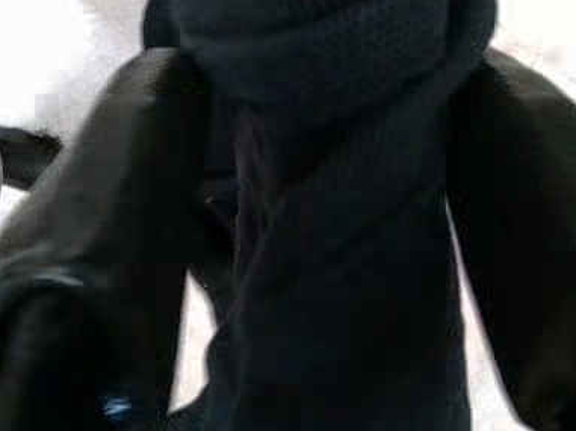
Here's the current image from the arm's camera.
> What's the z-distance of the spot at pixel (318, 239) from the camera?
I'd say 81 millimetres.
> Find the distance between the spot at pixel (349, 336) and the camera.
Somewhere near 89 millimetres.
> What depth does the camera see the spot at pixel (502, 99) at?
It's 74 millimetres away.
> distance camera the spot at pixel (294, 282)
86 millimetres or so.
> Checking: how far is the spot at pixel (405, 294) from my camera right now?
Close to 88 millimetres.
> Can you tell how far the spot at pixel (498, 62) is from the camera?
The spot at pixel (498, 62) sits about 79 millimetres away.
